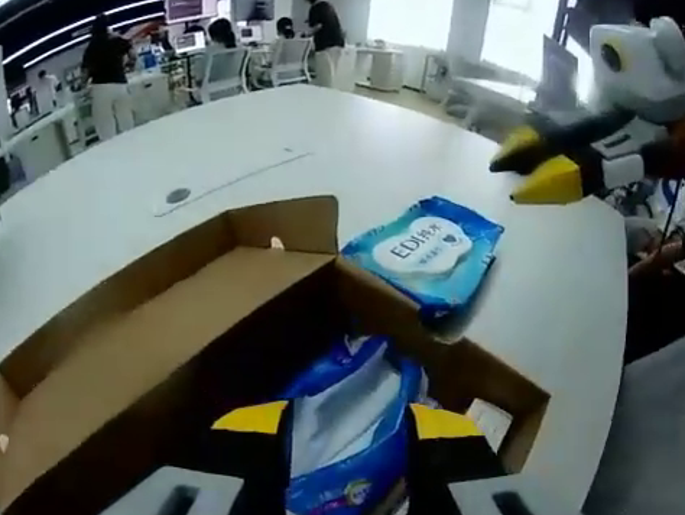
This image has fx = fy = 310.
### Please report the distance between the lens and the surface at (331, 496). [millimetres] Roughly is fine. Leave out the unit.
114

### I need to know which of the surface at (379, 290) and the surface at (480, 245) is farther from the camera.
surface at (480, 245)

### Which is more close to camera, the surface at (315, 219) or the surface at (606, 291)?
surface at (315, 219)

### Find the depth of the surface at (155, 116). [millimetres] Roughly is fine. Leave out the unit.
2189

### If you measured straight from the surface at (480, 245) to the surface at (281, 245) with a ruler, what would you get, in millimetres? Roughly is fine. Leave out the unit.
193

### How far off is the surface at (281, 245) from whoever took this picture, in millimetres? Roughly is fine. Leave out the unit.
239

